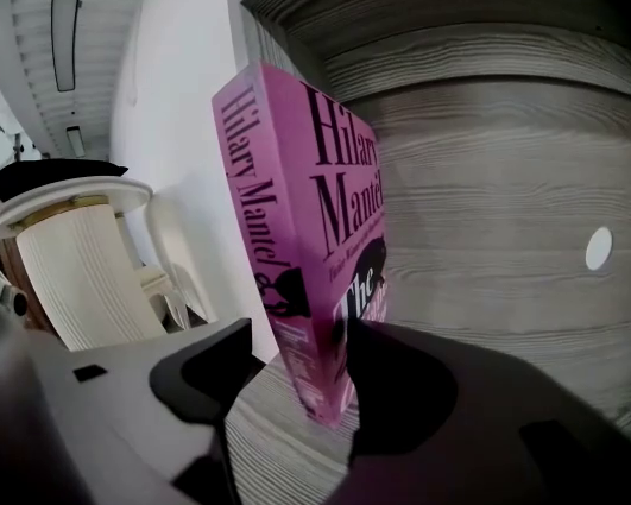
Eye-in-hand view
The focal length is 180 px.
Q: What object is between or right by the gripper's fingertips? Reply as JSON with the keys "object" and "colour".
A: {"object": "book", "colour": "pink"}
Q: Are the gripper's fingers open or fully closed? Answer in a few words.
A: Open, with a gap between them
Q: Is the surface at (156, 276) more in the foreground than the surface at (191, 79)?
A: No
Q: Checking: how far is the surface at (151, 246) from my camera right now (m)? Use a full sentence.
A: The camera's distance to the surface at (151, 246) comes out to 1.018m.
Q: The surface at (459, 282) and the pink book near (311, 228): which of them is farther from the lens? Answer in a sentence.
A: Comparing the pink book near (311, 228) and the surface at (459, 282), the more distant object is the surface at (459, 282).
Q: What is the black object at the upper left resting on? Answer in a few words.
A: A round white top
